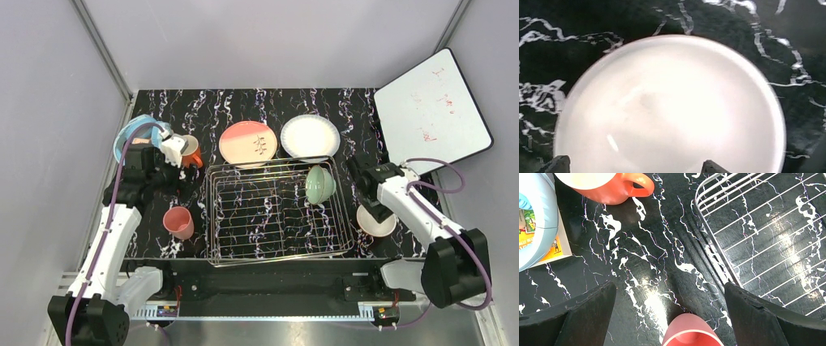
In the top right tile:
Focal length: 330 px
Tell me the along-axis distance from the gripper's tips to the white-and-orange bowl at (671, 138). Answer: Around 0.044 m to go.
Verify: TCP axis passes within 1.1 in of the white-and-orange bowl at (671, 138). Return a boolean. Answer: False
